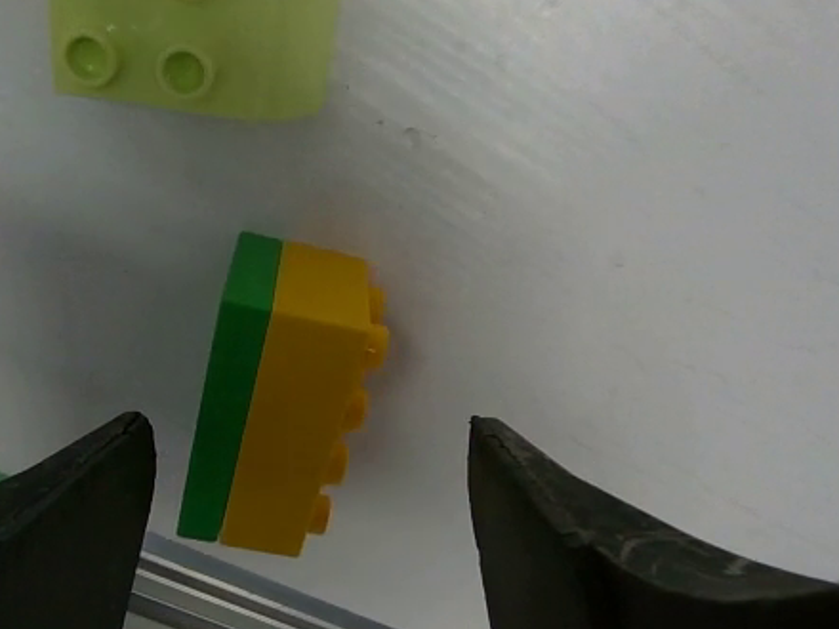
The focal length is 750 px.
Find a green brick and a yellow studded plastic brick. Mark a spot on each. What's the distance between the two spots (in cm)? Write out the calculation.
Green brick: pixel (185, 8), depth: about 12.3 cm
Yellow studded plastic brick: pixel (325, 340), depth: about 14.3 cm
Offset in the image plane: about 5.9 cm
Depth offset = 14.3 - 12.3 = 2.0 cm
Straight-line distance = sqrt(offset in the image plane^2 + depth offset^2) = sqrt(5.9^2 + 2.0^2) = 6.2 cm
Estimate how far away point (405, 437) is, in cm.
19.6
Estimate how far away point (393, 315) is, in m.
0.177
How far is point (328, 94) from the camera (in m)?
0.150
